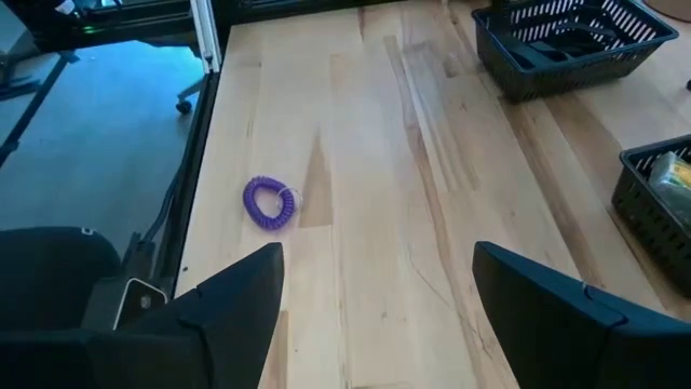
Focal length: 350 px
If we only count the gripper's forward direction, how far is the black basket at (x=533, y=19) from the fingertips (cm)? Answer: Roughly 33.9 cm.
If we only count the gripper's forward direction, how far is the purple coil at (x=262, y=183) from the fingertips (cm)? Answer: Roughly 21.5 cm.
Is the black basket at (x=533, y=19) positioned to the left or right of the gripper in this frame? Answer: It's right for the black basket at (x=533, y=19).
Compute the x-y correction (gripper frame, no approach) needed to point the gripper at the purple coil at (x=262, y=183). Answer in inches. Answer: You'd move 3.7 in left and 2.0 in down.
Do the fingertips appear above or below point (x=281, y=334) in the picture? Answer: In the picture, the fingertips are above point (x=281, y=334).
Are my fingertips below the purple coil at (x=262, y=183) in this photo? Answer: Yes.
